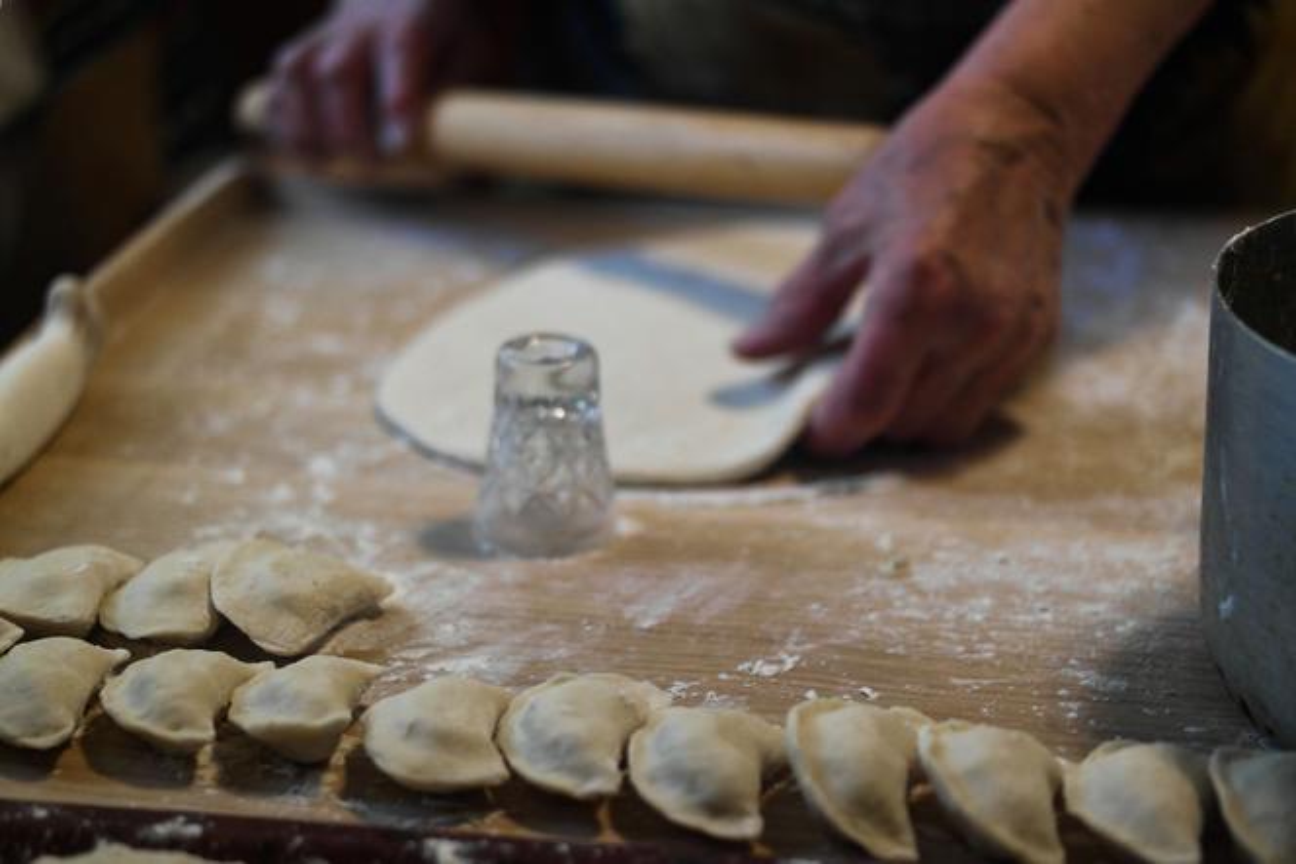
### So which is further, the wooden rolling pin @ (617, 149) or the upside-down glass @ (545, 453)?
The wooden rolling pin

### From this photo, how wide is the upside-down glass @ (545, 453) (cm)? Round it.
Approx. 5 cm

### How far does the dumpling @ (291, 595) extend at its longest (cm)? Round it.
Approx. 7 cm

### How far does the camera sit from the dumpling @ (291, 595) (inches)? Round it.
Approx. 38 in

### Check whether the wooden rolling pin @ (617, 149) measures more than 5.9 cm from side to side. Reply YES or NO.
NO

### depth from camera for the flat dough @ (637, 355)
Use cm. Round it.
Approx. 122 cm

